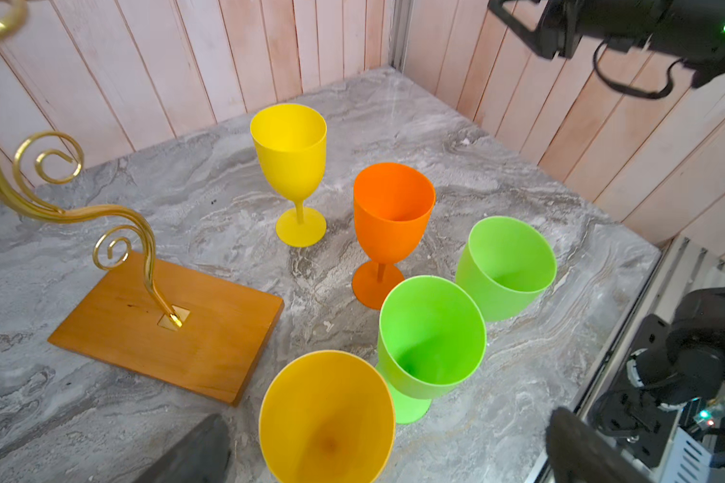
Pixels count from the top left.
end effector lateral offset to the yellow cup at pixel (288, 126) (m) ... 0.12 to the left
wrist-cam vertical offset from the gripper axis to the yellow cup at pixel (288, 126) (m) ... 0.03 up
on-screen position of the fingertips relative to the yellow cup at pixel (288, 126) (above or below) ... below
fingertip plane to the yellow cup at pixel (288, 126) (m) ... 0.35
